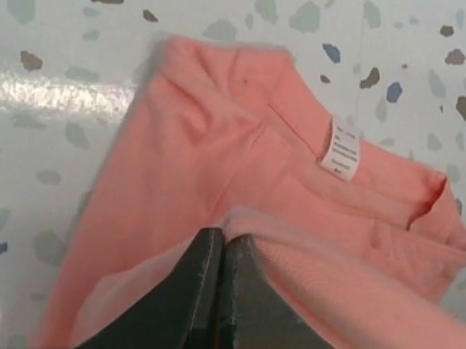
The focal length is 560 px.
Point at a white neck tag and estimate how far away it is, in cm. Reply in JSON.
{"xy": [342, 149], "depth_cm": 35.2}
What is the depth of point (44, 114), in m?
0.271
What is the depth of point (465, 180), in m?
0.415
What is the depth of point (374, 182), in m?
0.366
